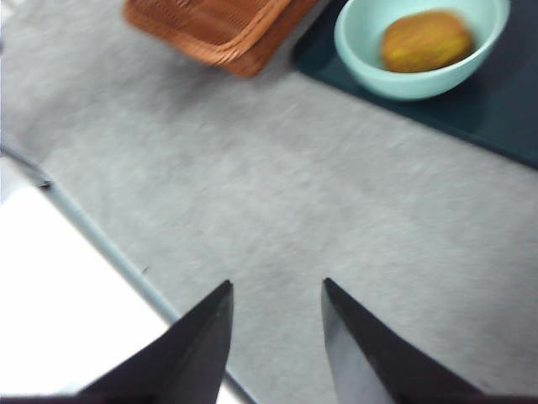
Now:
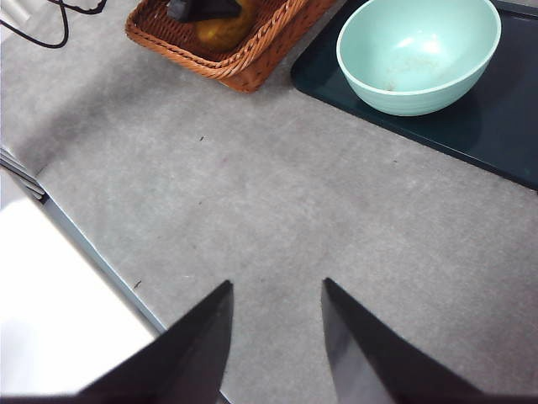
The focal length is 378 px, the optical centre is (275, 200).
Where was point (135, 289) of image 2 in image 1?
[143, 274]
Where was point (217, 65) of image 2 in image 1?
[217, 48]
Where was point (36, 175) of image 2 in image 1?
[40, 163]
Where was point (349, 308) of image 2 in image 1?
on the gripper
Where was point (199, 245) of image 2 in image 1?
[205, 231]
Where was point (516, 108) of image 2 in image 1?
[523, 88]
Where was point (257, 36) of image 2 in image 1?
[258, 17]
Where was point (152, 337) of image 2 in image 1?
[161, 323]
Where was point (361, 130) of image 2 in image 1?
[366, 112]
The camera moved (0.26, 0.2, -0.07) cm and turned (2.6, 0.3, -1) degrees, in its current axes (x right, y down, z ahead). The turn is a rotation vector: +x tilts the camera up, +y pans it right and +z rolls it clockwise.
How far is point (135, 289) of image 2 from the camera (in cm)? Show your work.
Match in image 1: (143, 274)
Lens distortion: small
With the camera's turn undone = (143, 274) rotated by (-2.6, -0.3, 1) degrees = (138, 290)
Disparity in x = 138 − 135 = 3 px, too small to triangulate
Depth by eye ≈ 34.0 cm
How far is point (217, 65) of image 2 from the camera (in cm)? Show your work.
Match in image 1: (217, 48)
Lens distortion: small
With the camera's turn undone = (217, 48) rotated by (-2.6, -0.3, 1) degrees = (218, 66)
Disparity in x = 218 − 217 = 1 px, too small to triangulate
Depth by eye ≈ 34.5 cm
